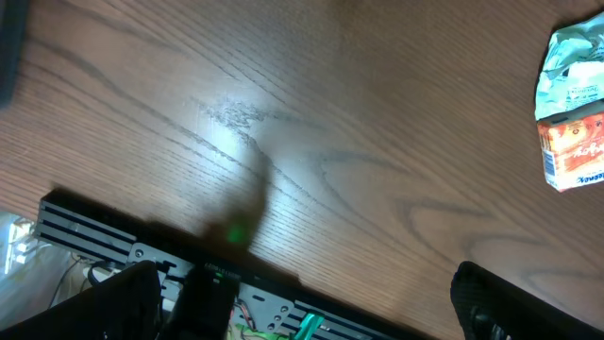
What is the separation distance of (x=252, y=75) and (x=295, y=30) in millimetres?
54

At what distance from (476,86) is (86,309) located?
1.044 feet

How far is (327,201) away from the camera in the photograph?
0.340 metres

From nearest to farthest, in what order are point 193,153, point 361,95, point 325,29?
point 325,29
point 361,95
point 193,153

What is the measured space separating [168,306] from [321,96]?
0.288 metres

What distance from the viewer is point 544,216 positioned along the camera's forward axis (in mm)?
347

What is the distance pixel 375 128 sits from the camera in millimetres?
301

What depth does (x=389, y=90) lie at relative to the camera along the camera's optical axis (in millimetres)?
284

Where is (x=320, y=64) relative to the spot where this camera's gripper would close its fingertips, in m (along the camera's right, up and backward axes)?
(0.016, 0.129, -0.179)

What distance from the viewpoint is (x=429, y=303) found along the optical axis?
0.413 m

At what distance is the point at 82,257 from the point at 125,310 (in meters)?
0.376

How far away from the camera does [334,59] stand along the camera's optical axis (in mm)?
272

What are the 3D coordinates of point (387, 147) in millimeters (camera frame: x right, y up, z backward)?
(85, 23, -310)

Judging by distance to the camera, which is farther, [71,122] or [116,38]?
[71,122]

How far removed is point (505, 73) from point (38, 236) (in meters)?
0.516

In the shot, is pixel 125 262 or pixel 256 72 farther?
pixel 125 262

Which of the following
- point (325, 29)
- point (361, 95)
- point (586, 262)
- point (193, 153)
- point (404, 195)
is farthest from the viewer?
point (586, 262)

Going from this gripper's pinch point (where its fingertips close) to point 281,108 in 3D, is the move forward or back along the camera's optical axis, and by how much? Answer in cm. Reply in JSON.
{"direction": "forward", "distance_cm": 19.7}

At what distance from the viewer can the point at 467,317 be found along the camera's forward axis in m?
0.086

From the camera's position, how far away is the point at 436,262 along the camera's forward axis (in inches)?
14.90

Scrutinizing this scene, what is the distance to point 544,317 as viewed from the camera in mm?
61

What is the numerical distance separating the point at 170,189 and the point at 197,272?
0.333 ft

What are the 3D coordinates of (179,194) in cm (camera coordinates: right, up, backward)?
(-13.6, -2.6, -33.6)

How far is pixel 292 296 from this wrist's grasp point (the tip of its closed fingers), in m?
0.313

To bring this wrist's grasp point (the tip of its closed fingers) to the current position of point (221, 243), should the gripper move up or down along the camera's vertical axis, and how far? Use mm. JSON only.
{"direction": "down", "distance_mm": 53}

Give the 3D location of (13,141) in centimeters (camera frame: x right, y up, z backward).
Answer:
(-29.5, 3.0, -30.8)
